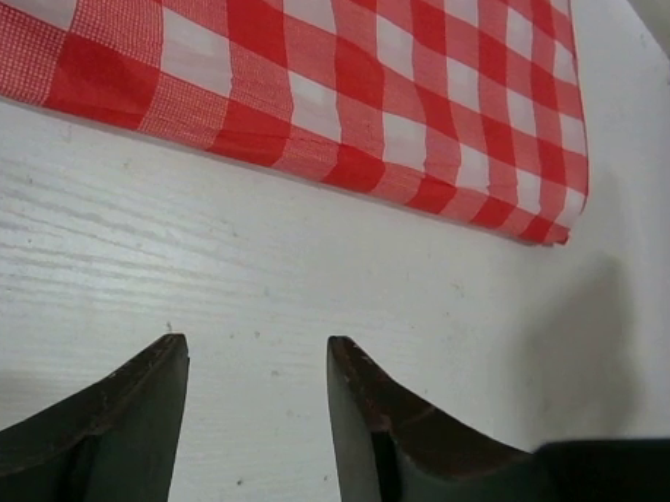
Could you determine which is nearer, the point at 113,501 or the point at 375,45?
the point at 113,501

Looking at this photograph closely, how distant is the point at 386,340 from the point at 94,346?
161mm

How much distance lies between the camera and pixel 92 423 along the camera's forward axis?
83 mm

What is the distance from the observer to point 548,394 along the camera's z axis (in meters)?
0.437

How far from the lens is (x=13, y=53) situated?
0.175m

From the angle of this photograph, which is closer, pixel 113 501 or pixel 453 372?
pixel 113 501

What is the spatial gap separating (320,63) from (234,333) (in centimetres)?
13.2

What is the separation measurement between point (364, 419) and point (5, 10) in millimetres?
165

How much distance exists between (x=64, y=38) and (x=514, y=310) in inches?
13.16

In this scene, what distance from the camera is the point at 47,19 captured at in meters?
0.176

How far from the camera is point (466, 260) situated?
14.68 inches

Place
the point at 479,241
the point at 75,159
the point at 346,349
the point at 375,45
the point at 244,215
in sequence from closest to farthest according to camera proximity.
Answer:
the point at 346,349
the point at 75,159
the point at 244,215
the point at 375,45
the point at 479,241

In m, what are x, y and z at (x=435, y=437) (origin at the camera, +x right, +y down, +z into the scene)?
(0.014, 0.027, 0.081)

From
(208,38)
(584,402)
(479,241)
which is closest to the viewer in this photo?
(208,38)

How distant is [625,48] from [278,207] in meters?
0.545

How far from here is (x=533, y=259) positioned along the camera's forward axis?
0.441 meters

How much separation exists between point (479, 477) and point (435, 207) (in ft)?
0.982

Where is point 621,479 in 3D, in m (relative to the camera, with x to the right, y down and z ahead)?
(0.017, 0.014, 0.034)

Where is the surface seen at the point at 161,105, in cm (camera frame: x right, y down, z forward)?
(-6.3, -5.3, 20.6)

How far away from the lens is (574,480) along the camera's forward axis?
1.45 inches

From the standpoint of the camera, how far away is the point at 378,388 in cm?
10.4

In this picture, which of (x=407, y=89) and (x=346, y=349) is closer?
(x=346, y=349)

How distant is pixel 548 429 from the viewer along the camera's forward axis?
1.417 ft
